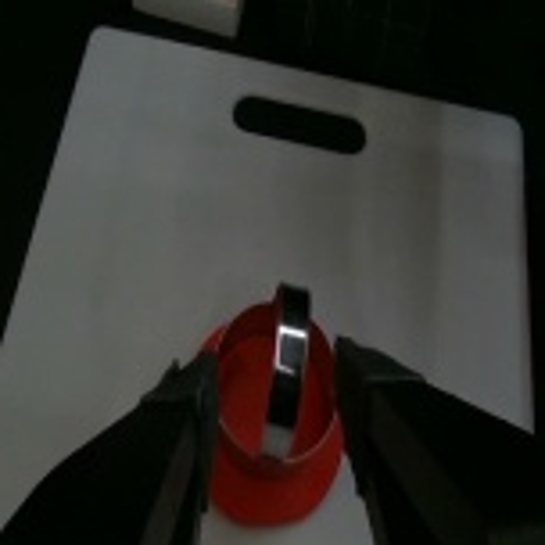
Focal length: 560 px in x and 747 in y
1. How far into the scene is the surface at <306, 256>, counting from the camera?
Roughly 31.1 cm
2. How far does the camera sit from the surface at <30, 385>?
Roughly 27.2 cm
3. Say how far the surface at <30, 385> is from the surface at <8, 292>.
Roughly 4.2 cm
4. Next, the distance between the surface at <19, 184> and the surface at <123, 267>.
Roughly 7.3 cm
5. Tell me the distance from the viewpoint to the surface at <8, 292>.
Roughly 28.8 cm
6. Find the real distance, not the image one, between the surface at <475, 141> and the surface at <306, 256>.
Roughly 12.4 cm
